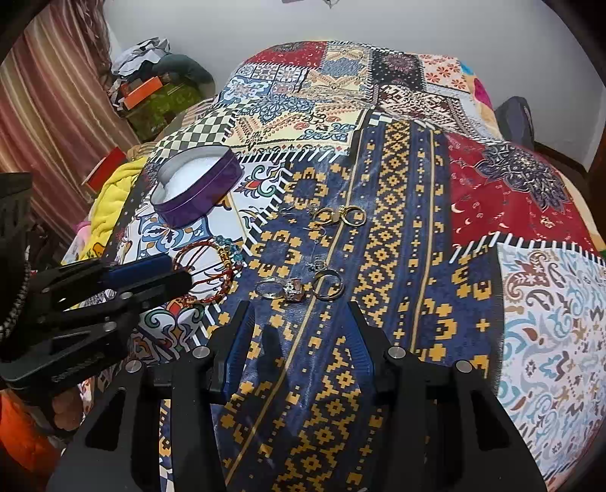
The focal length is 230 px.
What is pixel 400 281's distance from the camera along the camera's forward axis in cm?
14.6

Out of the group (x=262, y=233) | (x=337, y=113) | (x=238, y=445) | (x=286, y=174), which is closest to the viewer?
(x=238, y=445)

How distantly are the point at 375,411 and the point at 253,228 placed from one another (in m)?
0.160

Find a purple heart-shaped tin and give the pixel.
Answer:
(197, 189)

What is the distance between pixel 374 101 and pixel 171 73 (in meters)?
1.490

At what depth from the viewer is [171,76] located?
3.578 ft

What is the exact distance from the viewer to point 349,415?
0.332ft

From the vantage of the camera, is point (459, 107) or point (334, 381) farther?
point (459, 107)

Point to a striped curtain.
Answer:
(49, 113)

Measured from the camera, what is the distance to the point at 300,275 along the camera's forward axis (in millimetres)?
161

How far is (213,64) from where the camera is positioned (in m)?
1.197

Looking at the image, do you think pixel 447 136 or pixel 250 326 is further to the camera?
pixel 447 136

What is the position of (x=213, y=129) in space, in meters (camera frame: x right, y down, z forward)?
(-0.117, -0.172, 0.287)

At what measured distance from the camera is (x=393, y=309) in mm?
136

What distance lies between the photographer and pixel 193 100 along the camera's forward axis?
4.480 feet

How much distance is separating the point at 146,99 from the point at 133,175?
1.161 m

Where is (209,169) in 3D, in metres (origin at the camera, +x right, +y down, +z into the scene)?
(-0.081, -0.076, 0.200)

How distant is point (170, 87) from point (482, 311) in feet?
5.986

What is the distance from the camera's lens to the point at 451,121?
332 mm
